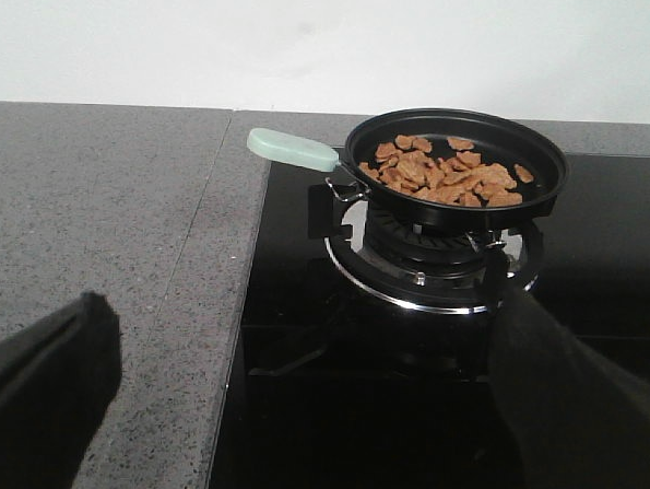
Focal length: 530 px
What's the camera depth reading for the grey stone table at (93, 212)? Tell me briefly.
About 48.6 centimetres from the camera.
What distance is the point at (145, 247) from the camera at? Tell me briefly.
44.8 centimetres from the camera.
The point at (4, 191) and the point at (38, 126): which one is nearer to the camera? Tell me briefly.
The closer one is the point at (4, 191).
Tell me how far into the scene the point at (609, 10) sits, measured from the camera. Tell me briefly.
The depth is 59.3 centimetres.
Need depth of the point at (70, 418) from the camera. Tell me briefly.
The point at (70, 418) sits about 8.3 centimetres away.
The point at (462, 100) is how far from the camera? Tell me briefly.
It's about 66.3 centimetres away.
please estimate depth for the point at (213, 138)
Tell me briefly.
About 60.9 centimetres.
